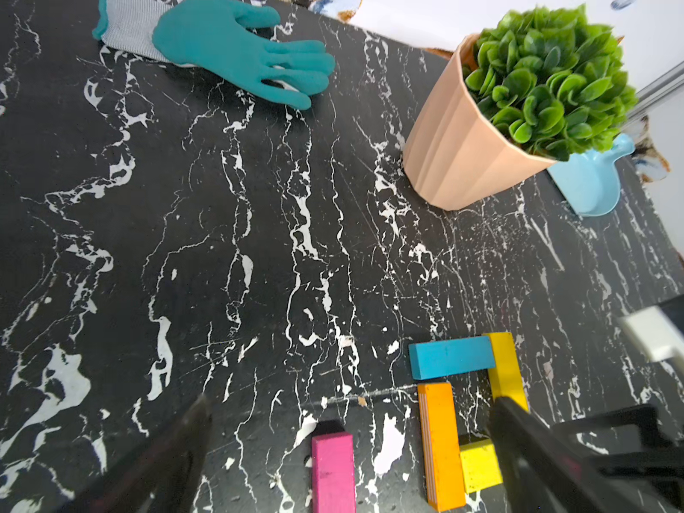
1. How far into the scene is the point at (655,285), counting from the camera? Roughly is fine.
0.45 m
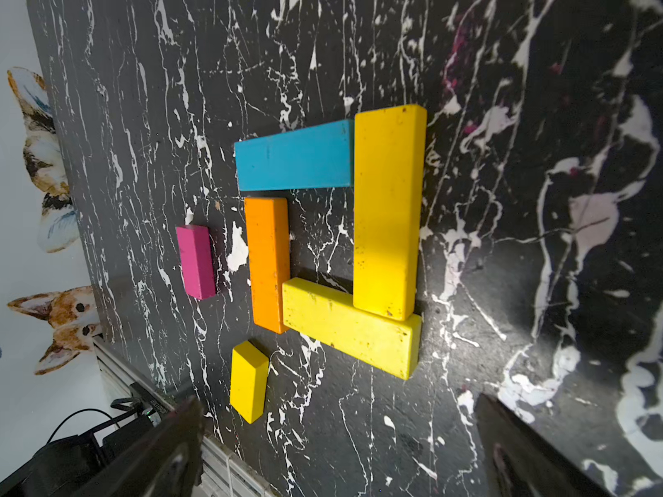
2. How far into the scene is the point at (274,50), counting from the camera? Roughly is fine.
0.17 m
